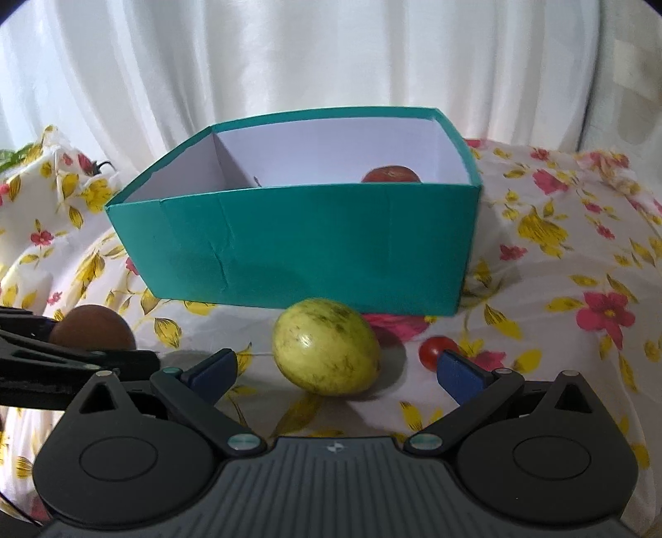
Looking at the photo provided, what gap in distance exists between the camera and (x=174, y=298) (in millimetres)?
264

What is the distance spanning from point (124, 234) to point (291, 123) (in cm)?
22.5

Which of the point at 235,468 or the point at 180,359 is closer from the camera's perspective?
the point at 235,468

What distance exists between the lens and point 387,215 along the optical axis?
17.1cm

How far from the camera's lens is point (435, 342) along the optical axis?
0.617ft

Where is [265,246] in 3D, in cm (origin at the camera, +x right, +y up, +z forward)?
(-4.6, 2.1, 20.0)

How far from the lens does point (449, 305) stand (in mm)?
214

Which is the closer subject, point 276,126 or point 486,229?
point 486,229

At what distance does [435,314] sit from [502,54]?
1.514ft

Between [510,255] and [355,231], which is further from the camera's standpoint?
[510,255]

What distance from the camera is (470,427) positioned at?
0.060 m

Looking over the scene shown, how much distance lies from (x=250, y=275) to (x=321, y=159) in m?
0.204

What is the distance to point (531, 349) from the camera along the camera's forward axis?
190 millimetres

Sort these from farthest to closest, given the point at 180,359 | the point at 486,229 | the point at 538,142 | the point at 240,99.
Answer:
the point at 538,142 > the point at 240,99 > the point at 486,229 > the point at 180,359

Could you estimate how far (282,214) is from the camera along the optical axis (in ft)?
0.589

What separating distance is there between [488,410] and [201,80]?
55.0 centimetres

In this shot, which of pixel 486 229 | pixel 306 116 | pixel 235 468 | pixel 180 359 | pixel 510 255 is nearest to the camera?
pixel 235 468

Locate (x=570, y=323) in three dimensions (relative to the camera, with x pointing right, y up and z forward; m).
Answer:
(0.196, -0.037, 0.200)

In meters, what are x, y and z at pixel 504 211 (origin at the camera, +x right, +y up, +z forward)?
(0.199, 0.079, 0.319)

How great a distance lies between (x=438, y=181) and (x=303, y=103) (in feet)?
0.901

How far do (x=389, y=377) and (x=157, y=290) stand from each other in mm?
223

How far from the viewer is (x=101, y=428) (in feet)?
0.158

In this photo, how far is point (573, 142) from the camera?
1.473ft
